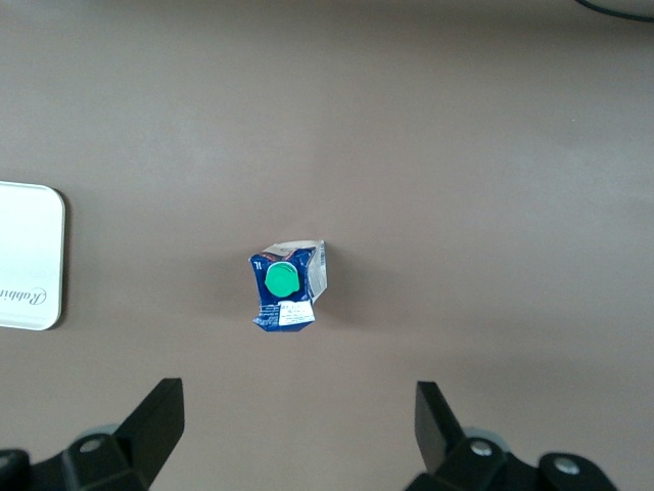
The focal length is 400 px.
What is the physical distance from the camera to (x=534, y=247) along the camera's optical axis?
556mm

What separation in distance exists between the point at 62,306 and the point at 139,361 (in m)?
0.145

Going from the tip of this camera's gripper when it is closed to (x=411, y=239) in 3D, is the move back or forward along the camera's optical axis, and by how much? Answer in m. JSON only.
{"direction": "forward", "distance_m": 0.401}

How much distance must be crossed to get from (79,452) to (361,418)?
543mm

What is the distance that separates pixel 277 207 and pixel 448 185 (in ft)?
0.800

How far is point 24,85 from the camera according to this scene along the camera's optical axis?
0.576 m

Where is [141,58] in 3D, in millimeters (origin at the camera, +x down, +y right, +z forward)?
(-270, -270, 563)

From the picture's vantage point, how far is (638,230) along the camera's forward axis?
0.546 meters

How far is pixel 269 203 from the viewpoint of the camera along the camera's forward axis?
571mm

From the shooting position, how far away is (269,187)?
570 mm

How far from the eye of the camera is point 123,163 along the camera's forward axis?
57.8 cm

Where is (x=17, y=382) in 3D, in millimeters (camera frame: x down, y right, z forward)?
(213, -492, 619)

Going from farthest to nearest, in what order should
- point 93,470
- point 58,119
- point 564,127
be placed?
point 58,119 > point 564,127 > point 93,470

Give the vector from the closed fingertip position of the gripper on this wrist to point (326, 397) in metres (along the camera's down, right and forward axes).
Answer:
(0.166, 0.006, 0.429)

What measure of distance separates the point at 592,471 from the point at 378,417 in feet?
1.758

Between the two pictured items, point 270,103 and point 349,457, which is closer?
point 270,103

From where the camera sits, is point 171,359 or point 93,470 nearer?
point 93,470

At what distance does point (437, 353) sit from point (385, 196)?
0.240m

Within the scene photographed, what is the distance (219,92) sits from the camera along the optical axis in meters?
0.561

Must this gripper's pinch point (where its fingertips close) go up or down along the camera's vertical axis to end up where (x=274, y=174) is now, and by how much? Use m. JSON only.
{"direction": "up", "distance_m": 0.164}

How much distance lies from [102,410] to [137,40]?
22.12 inches

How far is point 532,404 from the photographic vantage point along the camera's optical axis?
0.576m

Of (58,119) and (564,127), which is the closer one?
(564,127)

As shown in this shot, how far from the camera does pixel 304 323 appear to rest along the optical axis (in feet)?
1.284

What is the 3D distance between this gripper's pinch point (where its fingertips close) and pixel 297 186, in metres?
0.430

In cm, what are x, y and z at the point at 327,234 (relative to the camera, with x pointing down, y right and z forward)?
(-1.8, -0.3, 57.1)

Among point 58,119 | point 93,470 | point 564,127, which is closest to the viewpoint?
point 93,470
